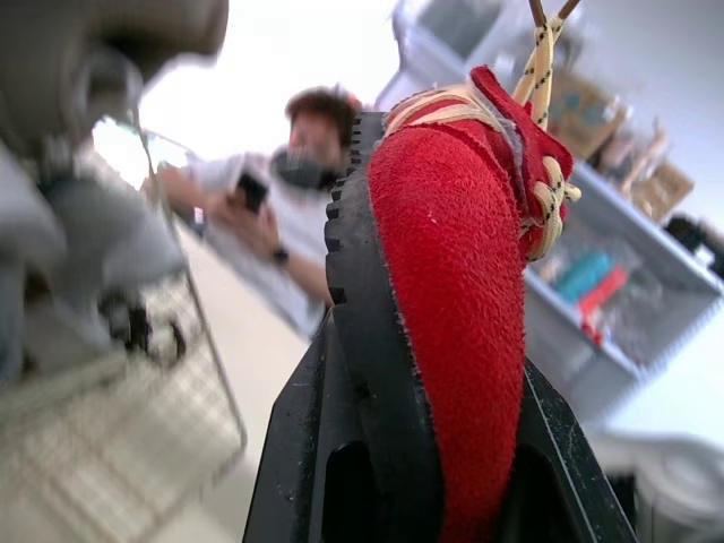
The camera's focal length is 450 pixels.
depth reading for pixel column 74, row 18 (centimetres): 14
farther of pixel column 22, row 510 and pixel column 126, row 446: pixel column 126, row 446
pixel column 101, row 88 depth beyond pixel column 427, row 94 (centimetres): 6
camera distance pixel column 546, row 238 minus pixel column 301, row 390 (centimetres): 2
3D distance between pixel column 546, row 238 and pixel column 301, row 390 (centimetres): 6
